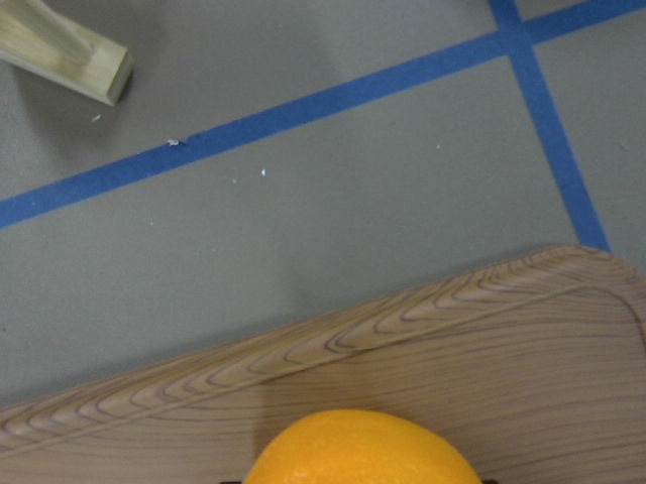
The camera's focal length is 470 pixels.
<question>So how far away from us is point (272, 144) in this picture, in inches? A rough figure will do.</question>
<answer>Looks like 7in.</answer>
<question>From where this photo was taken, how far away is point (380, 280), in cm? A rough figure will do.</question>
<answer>17cm.</answer>
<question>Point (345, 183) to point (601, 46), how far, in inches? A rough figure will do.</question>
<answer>4in or so.</answer>
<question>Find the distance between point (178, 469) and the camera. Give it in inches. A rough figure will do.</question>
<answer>Close to 6in.</answer>
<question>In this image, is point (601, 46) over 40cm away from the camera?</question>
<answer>No.</answer>
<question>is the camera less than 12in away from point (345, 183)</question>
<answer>Yes.</answer>
